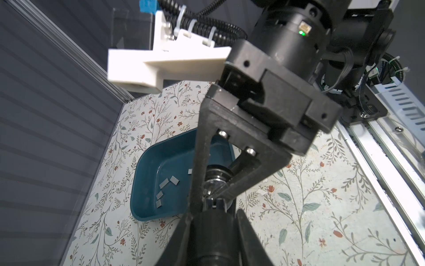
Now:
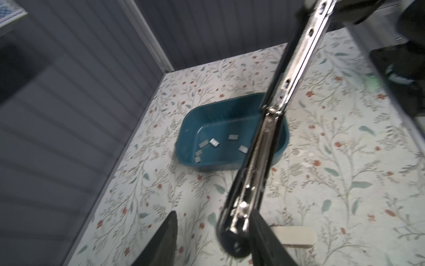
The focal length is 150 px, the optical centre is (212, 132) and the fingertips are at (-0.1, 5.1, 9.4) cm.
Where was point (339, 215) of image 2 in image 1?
[294, 245]
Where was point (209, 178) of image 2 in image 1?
[172, 223]
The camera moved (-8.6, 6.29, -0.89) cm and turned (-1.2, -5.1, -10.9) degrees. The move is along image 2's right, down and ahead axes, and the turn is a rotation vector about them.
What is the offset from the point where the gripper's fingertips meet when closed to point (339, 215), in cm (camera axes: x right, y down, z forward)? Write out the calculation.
Same point in image 1: (294, 245)
Lens distortion: small
With the camera's turn undone = (294, 245) rotated by (1.2, 5.1, 10.9) degrees = (287, 260)
Parallax in x = 287 - 339 = -52 px
Pixels from centre = 287 - 212 = 75 px
Depth = (focal length * move right - pixels from centre * move ahead) / parallax = (150 * (-8.6) - 75 * (-0.89)) / (-52) = (-1290 - (-66.75)) / (-52) = -1223.25 / (-52) = 23.5 cm
Right of the camera ~ 20.0 cm
Down from the camera ~ 12.1 cm
From the fingertips = (right, down, depth) - fingertips = (20.0, 12.1, 23.5) - (-0.1, 5.1, 9.4) = (20.1, 7.0, 14.1) cm
If I closed now, would that point be between the fingertips? no
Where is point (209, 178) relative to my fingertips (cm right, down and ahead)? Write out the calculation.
Same point in image 1: (172, 223)
Lens distortion: small
With the camera's turn undone = (172, 223) rotated by (1.2, 5.1, 10.9) degrees = (171, 209)
Parallax in x = 171 - 209 = -38 px
Pixels from centre = 171 - 212 = -41 px
Depth = (focal length * move right - pixels from centre * move ahead) / parallax = (150 * (-8.6) - (-41) * (-0.89)) / (-38) = (-1290 - 36.49) / (-38) = -1326.49 / (-38) = 34.9 cm
Right of the camera ~ -0.8 cm
Down from the camera ~ 9.9 cm
From the fingertips = (right, down, depth) - fingertips = (-0.8, 9.9, 34.9) - (-0.1, 5.1, 9.4) = (-0.7, 4.8, 25.5) cm
If I closed now, would that point be between the fingertips? no
